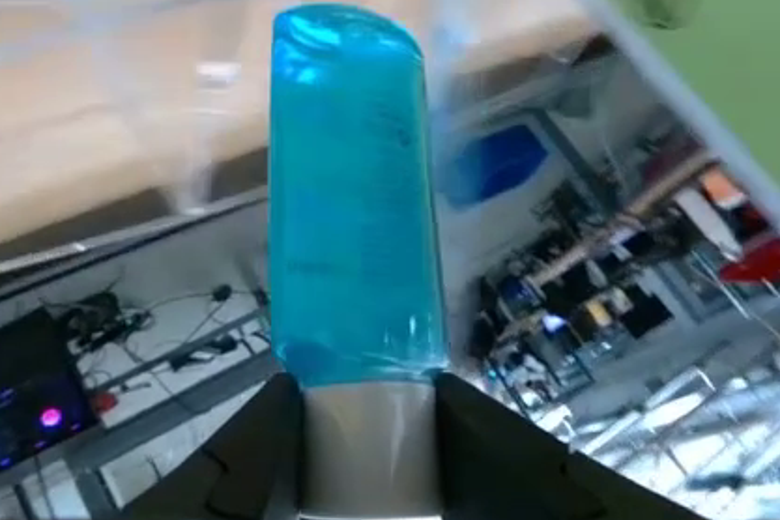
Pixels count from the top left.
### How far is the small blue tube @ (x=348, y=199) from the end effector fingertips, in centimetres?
3.6

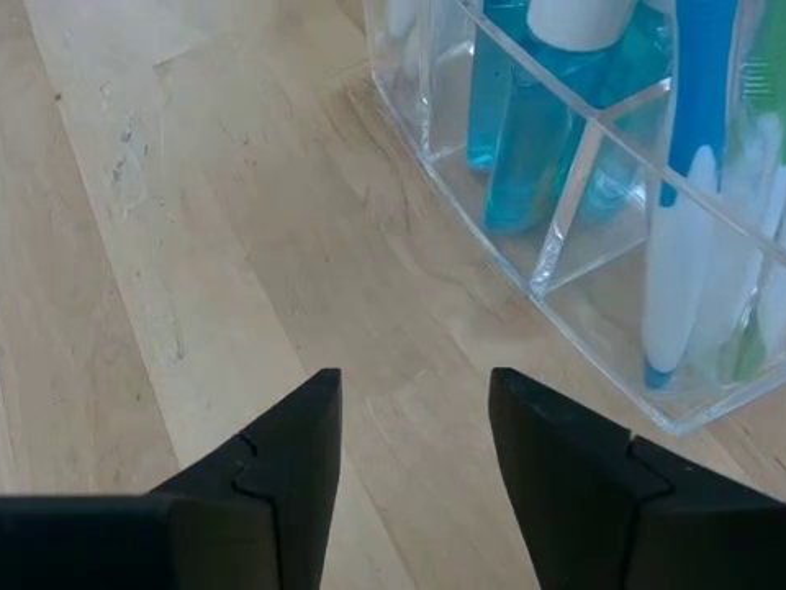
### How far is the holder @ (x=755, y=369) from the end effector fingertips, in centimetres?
10.9

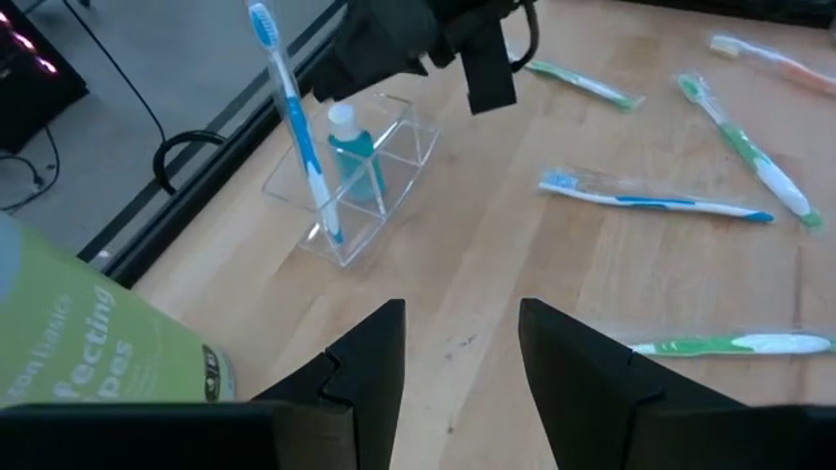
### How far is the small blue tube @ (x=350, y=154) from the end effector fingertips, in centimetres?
23.4

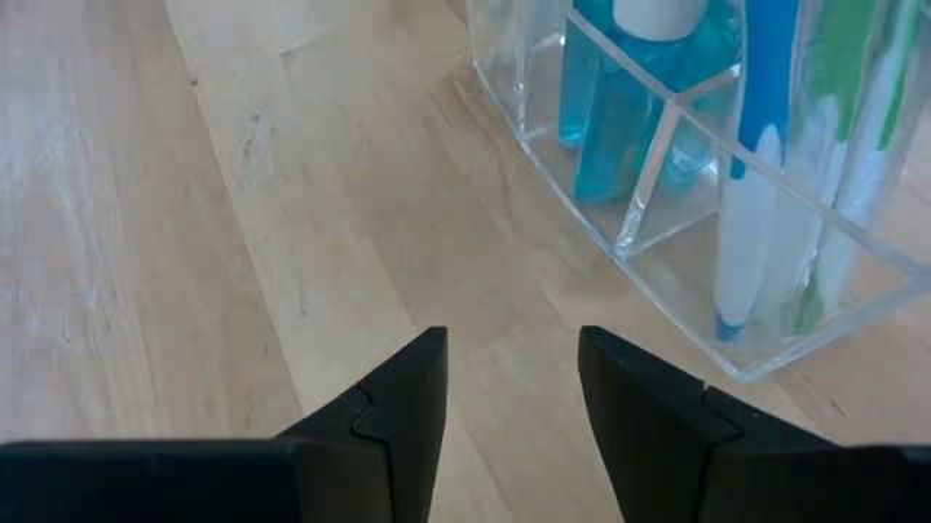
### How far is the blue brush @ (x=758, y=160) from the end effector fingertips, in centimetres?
7.1

